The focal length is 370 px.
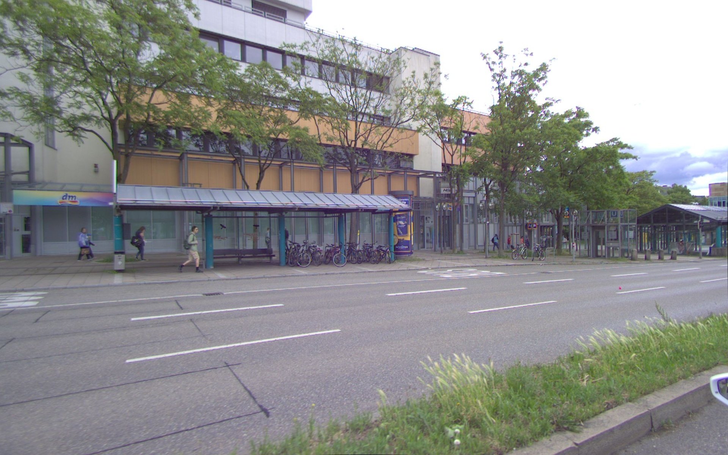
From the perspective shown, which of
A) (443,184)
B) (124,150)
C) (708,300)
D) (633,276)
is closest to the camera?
(708,300)

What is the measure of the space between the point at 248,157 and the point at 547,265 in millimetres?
20646

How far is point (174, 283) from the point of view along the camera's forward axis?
11882mm

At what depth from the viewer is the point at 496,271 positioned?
690 inches

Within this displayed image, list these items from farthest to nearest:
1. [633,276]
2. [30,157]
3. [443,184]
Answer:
[443,184]
[30,157]
[633,276]

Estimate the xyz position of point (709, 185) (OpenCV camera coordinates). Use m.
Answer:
(69.18, -8.59, 75.37)

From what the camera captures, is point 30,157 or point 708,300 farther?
point 30,157

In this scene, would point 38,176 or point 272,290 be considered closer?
point 272,290

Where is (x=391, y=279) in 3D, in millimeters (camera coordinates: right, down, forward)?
(899, 1697, 13333)

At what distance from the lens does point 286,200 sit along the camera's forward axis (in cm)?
1679

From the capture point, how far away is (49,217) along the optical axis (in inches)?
819

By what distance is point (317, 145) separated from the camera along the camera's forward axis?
19898 mm

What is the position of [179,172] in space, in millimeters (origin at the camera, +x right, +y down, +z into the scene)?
(-12099, -3591, 24084)

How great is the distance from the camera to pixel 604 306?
7882 mm

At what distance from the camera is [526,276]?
14642 mm

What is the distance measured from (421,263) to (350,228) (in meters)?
7.32

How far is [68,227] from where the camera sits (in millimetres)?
21244

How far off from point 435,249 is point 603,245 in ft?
39.5

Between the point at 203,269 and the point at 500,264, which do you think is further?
the point at 500,264

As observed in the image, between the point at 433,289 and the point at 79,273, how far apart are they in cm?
1205

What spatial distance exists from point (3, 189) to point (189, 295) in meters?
18.1

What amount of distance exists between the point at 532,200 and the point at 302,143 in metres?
15.9

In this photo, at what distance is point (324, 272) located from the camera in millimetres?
15887
